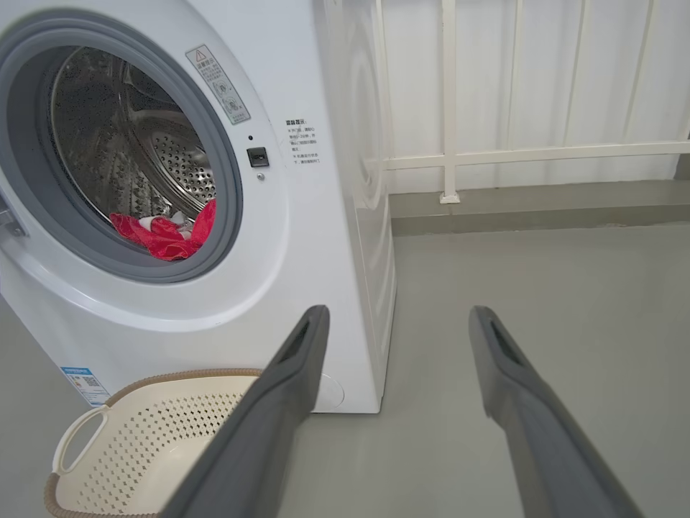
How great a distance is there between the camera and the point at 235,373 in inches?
23.99

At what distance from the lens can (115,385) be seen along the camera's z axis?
70.4 cm

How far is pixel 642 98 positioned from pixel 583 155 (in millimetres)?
263

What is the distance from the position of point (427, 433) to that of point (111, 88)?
0.945 metres

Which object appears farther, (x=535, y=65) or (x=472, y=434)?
(x=535, y=65)

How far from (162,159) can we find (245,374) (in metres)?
0.575

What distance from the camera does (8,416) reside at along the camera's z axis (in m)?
0.806

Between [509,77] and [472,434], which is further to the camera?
[509,77]

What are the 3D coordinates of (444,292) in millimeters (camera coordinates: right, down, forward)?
(276, 94, 961)

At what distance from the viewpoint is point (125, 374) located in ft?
2.227

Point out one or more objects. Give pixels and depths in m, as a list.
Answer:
- white railing (574,150): 1.207 m

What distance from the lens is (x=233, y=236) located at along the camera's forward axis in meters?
0.511

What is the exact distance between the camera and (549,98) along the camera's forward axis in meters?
1.200

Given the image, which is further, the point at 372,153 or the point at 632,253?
the point at 632,253

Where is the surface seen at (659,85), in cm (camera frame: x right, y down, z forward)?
(107.6, -60.5, 111.0)

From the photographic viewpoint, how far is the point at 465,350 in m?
0.750

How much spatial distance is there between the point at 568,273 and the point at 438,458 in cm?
69.5

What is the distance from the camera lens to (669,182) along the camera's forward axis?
1.245 metres
